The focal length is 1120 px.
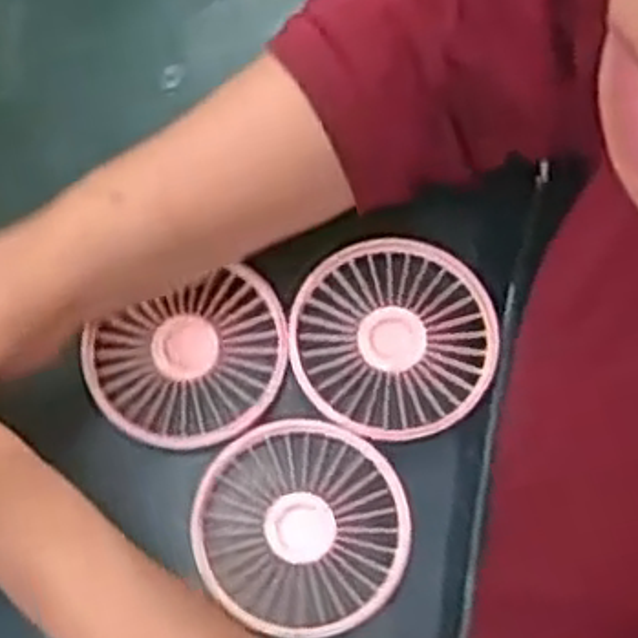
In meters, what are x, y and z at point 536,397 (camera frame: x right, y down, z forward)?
(0.072, 0.026, 0.377)

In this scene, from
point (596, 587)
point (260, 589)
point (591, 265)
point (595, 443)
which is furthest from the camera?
point (260, 589)

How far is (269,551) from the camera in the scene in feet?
1.511

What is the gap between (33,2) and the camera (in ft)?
1.794

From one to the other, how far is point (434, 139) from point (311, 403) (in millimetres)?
121

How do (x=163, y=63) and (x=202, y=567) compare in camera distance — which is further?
(x=163, y=63)

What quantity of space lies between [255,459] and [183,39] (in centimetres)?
21.1

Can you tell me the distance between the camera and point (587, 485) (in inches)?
12.48

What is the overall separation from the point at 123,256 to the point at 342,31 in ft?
0.407

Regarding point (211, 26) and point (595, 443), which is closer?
point (595, 443)

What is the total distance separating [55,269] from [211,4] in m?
0.216

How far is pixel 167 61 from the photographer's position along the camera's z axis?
54.3 cm

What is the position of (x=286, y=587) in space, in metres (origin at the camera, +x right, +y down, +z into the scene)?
(-0.014, 0.111, 0.457)

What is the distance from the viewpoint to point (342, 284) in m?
0.498

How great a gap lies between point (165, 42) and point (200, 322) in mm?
147

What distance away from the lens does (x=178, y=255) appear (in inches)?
16.73

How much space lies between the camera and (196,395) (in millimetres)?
482

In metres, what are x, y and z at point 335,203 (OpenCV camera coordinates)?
(0.006, -0.047, 0.460)

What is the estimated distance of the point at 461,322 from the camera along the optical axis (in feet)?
1.626

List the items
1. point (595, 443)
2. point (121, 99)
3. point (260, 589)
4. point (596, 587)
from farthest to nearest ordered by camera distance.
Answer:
point (121, 99) → point (260, 589) → point (595, 443) → point (596, 587)

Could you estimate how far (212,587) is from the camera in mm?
451

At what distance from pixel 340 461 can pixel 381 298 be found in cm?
7.7

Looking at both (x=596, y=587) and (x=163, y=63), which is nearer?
(x=596, y=587)
